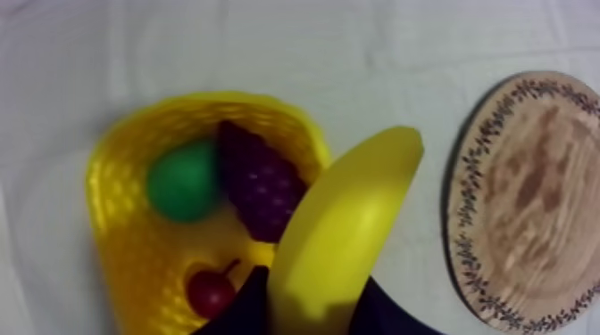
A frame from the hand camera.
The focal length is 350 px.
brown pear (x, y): Can't see any brown pear.
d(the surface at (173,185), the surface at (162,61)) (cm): 15
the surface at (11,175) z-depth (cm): 35
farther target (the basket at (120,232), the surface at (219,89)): surface at (219,89)
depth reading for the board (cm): 33
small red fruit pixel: (210,290)
